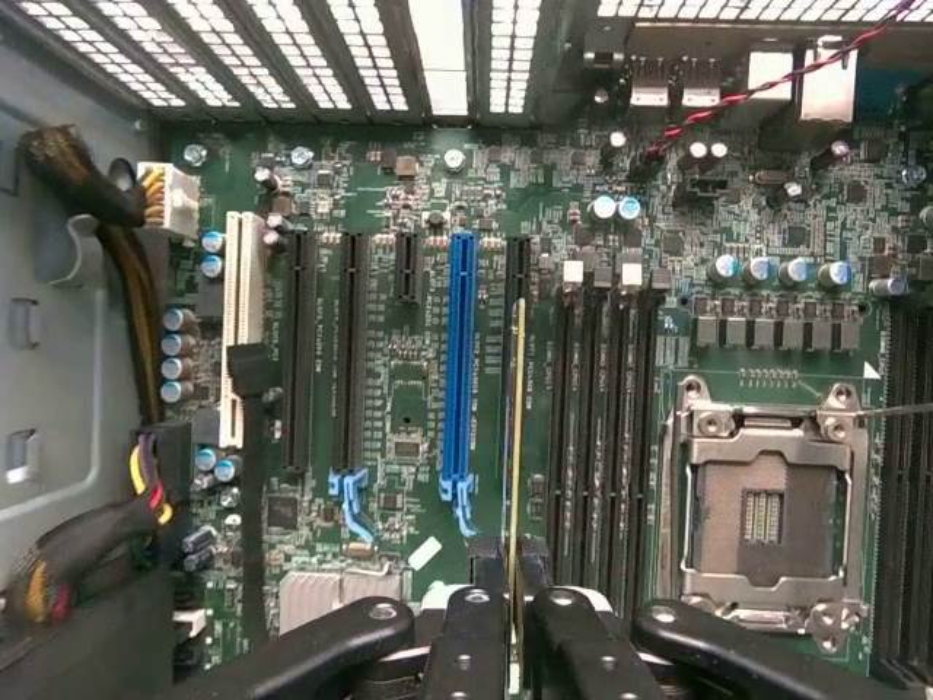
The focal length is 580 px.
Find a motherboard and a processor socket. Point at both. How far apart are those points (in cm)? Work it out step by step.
Motherboard: at (394, 379), depth: about 22.0 cm
Processor socket: at (757, 511), depth: about 21.4 cm
Difference across the image: about 14.5 cm
Depth difference = 22.0 - 21.4 = 0.6 cm
Distance = sqrt(difference across the image^2 + depth difference^2) = sqrt(14.5^2 + 0.6^2) = 14.5 cm
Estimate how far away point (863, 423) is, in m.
0.211
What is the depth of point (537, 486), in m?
0.218
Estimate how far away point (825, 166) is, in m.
0.209
